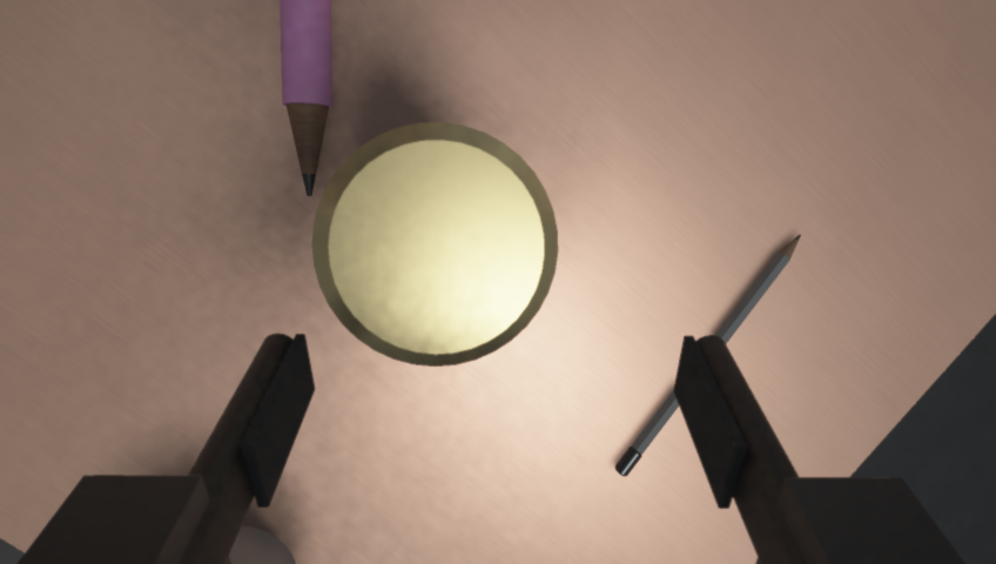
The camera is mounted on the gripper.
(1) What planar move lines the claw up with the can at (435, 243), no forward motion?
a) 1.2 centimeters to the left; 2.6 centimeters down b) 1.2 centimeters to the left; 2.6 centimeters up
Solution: b
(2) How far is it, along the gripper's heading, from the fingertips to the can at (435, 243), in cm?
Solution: 0.7 centimeters
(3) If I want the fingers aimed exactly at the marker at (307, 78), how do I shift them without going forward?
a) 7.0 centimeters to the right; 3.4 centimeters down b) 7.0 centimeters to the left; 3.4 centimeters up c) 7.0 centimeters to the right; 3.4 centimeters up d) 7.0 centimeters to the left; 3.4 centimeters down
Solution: b
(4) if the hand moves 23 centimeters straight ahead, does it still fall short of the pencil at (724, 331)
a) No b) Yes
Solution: a
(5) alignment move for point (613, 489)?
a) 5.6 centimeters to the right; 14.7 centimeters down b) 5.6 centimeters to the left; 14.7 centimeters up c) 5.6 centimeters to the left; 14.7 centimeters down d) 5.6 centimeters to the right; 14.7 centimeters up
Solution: a
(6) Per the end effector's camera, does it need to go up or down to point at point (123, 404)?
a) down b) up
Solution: a
